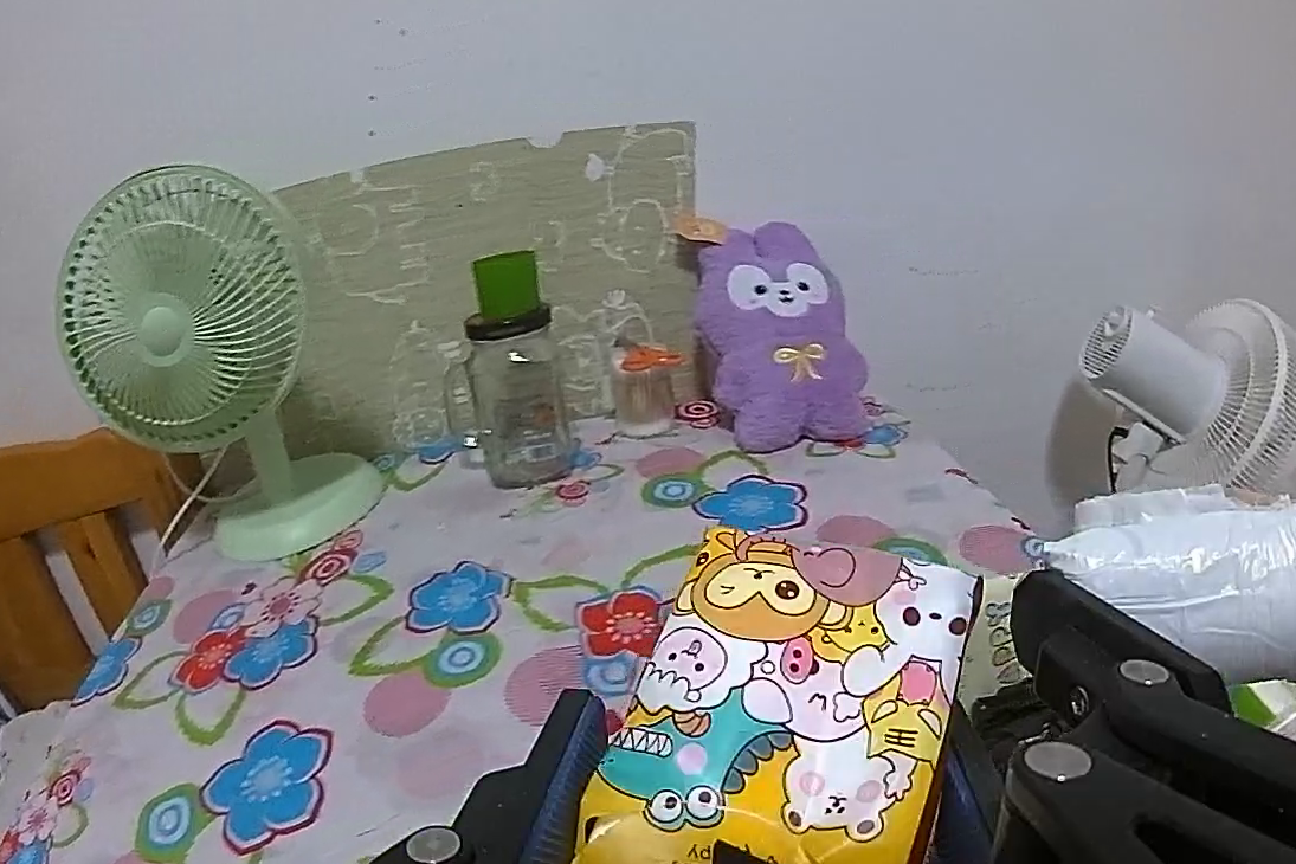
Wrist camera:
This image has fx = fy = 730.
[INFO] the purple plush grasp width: 12 centimeters
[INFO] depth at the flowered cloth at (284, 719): 35 centimeters
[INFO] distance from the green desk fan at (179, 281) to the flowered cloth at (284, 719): 29 centimeters
